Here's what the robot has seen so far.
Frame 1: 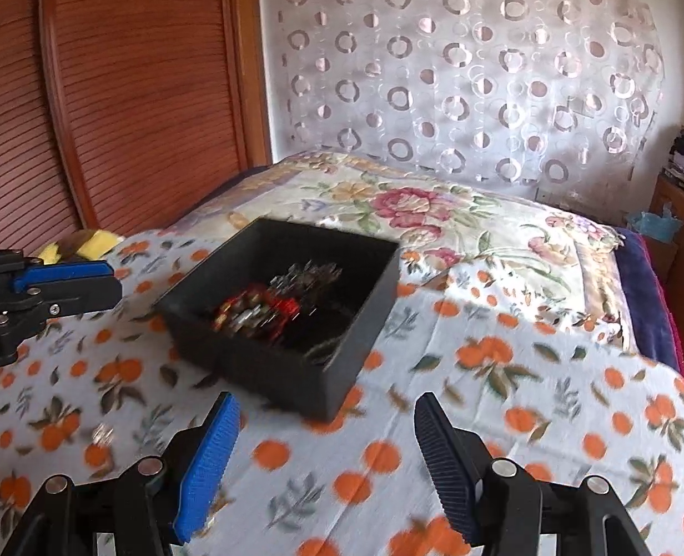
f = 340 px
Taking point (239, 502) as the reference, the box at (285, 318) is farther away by 6.6 centimetres.
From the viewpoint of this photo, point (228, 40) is 100.1 centimetres away.
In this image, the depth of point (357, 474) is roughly 16.4 centimetres.
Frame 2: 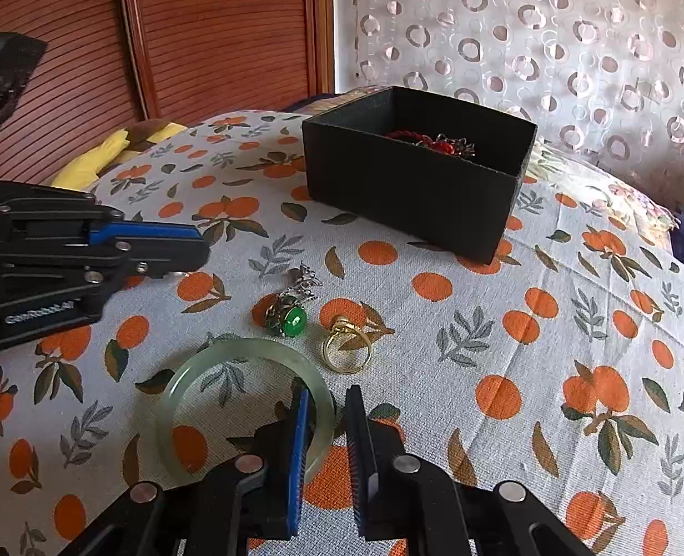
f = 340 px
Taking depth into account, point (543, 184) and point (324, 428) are 27.1 centimetres apart.
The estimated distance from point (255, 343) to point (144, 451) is 6.9 centimetres.
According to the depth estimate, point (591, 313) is 15.8 centimetres from the camera.
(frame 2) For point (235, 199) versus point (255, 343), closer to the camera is point (255, 343).
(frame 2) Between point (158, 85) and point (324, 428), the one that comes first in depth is point (324, 428).
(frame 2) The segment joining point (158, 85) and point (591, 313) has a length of 98.3 centimetres.
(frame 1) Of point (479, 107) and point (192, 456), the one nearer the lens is point (192, 456).
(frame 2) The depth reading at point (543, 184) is 25.7 centimetres.
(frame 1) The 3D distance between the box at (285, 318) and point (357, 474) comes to 10.6 centimetres.
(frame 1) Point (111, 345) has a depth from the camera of 24.4 centimetres.
